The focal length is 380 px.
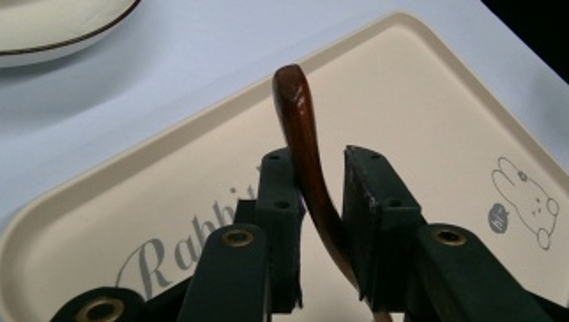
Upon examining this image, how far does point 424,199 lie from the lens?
26.2cm

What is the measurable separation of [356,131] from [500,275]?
204 mm

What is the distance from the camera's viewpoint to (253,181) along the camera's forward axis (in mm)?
206

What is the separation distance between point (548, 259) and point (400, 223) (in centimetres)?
29.0

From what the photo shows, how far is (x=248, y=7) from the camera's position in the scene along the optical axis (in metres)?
0.28

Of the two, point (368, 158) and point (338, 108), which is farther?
point (338, 108)

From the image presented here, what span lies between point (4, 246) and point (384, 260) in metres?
0.13

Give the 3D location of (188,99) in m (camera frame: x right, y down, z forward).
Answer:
(-0.053, -0.033, 0.215)

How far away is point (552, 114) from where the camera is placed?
1.426 ft

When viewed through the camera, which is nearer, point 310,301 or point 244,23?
point 310,301

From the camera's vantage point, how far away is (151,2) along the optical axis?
23.8 centimetres

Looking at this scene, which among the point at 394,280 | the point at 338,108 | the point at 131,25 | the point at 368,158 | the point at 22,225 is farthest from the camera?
the point at 338,108

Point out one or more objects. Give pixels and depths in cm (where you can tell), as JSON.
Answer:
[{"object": "handle", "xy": [299, 108]}, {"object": "tray", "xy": [416, 82], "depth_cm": 32.9}]

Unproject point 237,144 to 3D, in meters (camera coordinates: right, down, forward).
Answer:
(-0.026, -0.009, 0.213)

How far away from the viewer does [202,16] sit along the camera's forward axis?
9.92 inches

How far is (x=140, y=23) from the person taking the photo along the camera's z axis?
22.6 centimetres

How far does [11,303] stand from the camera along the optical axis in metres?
0.13

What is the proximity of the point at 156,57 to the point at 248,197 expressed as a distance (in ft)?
0.31
